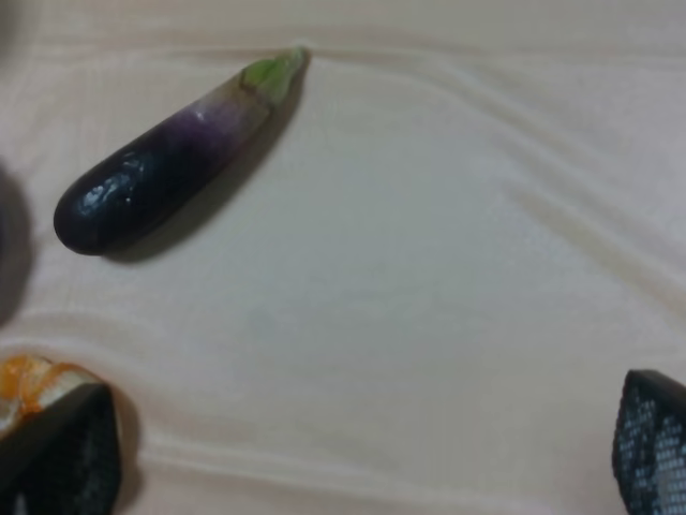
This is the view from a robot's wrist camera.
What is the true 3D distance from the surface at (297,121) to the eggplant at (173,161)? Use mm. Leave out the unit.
80
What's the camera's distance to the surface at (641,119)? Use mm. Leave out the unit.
377
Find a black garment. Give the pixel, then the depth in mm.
Not visible
